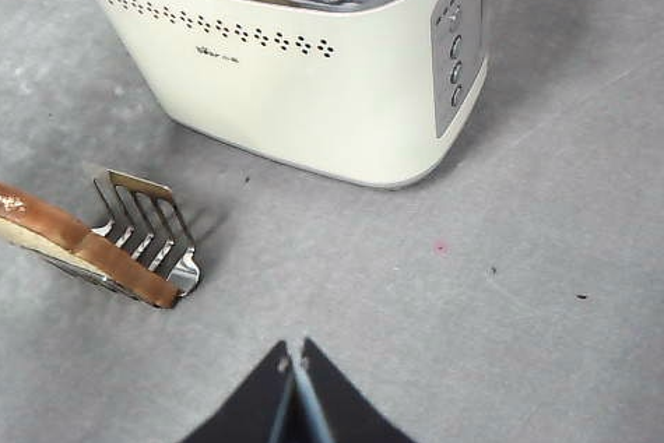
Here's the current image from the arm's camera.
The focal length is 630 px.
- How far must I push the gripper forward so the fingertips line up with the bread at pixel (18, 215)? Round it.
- About 20 cm.
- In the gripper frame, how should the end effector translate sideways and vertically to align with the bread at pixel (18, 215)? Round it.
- 14 cm left and 4 cm down.
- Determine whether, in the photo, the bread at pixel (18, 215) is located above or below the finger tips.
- Above.
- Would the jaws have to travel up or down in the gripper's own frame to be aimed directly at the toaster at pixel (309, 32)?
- Up.
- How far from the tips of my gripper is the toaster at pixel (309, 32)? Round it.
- About 24 cm.
